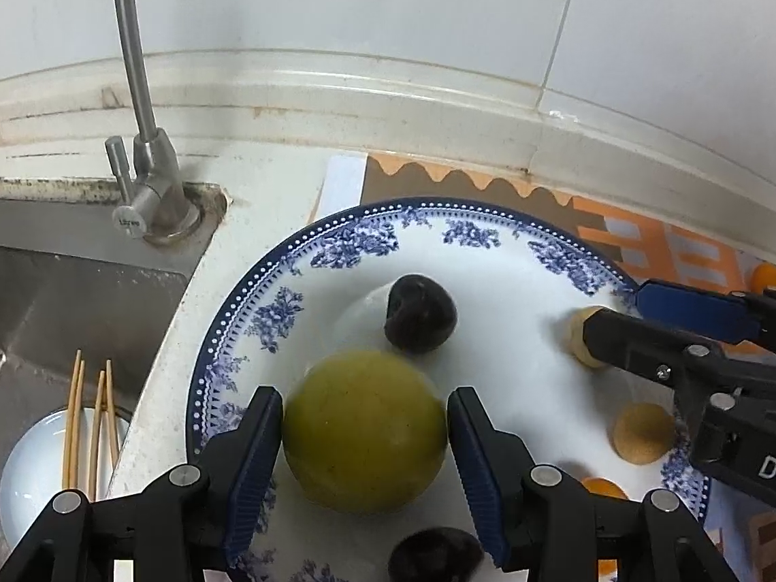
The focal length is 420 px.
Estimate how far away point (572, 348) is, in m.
0.170
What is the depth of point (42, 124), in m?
0.259
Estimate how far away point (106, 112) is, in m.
0.254
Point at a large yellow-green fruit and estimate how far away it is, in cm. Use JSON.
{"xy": [365, 430], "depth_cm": 10.0}
